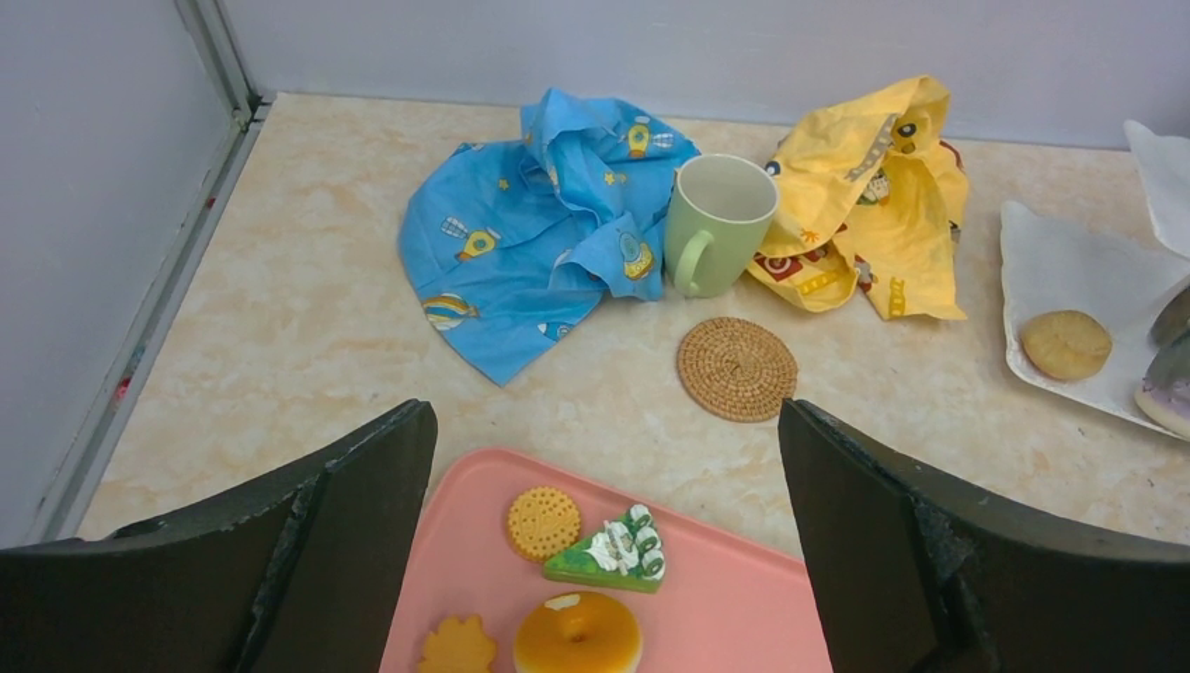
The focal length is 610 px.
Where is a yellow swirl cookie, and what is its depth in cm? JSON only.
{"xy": [543, 512], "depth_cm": 39.4}
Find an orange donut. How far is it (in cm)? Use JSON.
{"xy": [580, 631], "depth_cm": 32.9}
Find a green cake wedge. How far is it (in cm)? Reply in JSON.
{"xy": [613, 560], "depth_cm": 35.4}
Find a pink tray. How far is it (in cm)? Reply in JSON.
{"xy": [729, 617], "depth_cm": 37.6}
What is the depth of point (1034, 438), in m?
0.48
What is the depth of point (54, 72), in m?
0.43
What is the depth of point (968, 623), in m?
0.07
